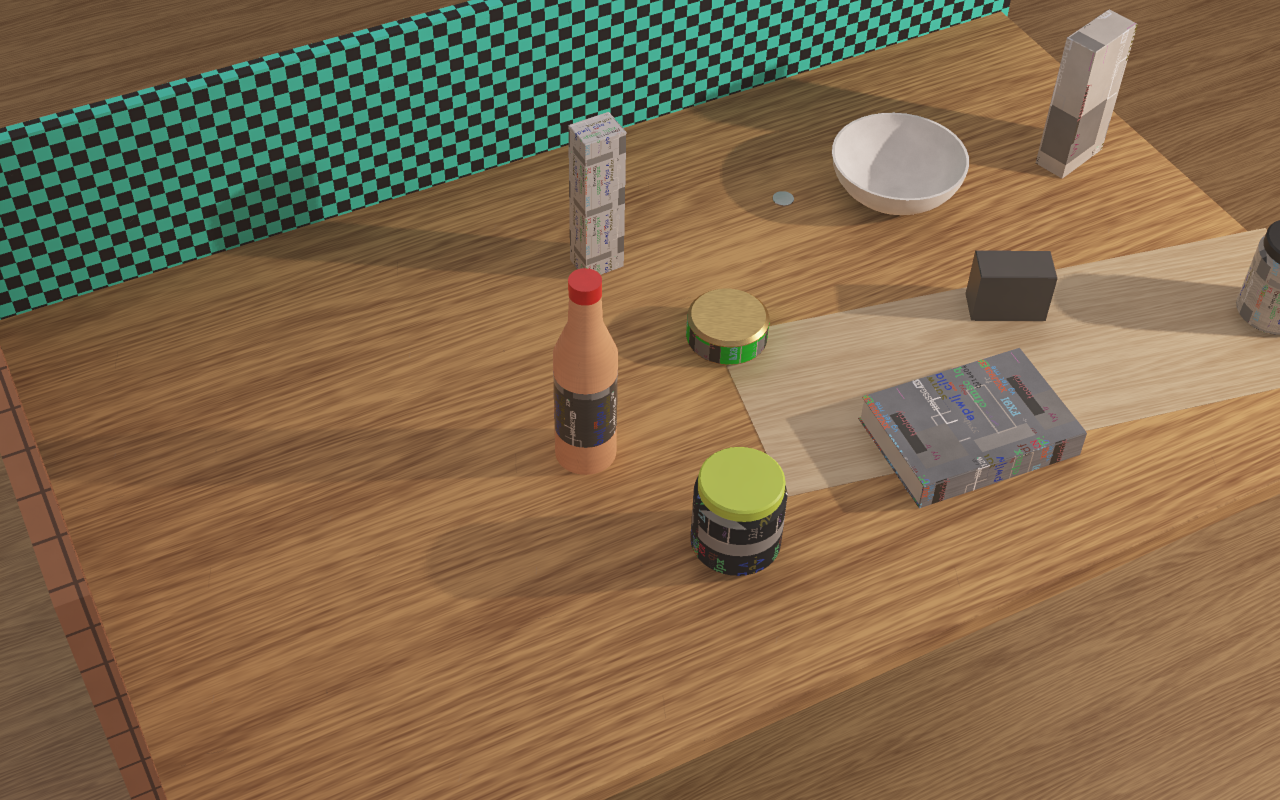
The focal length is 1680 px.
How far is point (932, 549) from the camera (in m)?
1.576
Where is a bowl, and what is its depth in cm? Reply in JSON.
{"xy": [899, 162], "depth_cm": 194.6}
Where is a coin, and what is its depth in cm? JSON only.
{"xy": [783, 198], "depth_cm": 190.7}
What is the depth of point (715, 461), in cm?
151.9
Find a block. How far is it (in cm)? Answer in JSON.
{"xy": [1011, 285], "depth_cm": 174.3}
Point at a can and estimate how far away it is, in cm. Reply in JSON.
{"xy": [727, 326], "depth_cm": 171.9}
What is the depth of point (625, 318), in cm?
177.4
